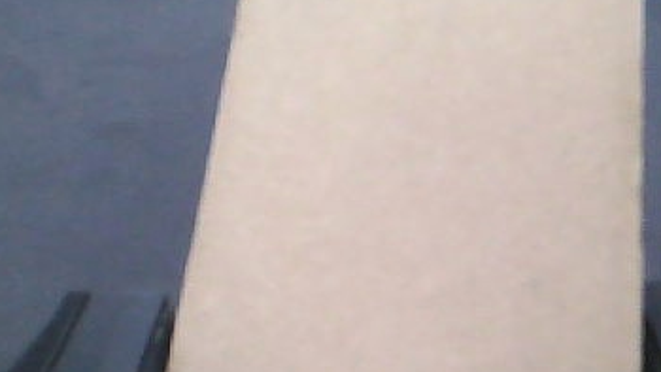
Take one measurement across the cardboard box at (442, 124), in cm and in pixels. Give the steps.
True size: about 4.2 cm
Opposite edges: (216, 123), (641, 126)
Apparent size = sqrt((641 - 216)^2 + (126 - 123)^2) = 425 px
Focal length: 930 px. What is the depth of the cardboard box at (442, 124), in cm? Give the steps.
Distance = focal length * true size / apparent size = 930 * 4.2 / 425 = 9.2 cm
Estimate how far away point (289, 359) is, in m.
0.085
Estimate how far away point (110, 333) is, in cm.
9.4
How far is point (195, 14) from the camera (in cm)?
98.2
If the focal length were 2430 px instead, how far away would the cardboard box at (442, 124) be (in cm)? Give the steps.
Distance = focal length * true size / apparent size = 2430 * 4.2 / 425 = 24.0 cm
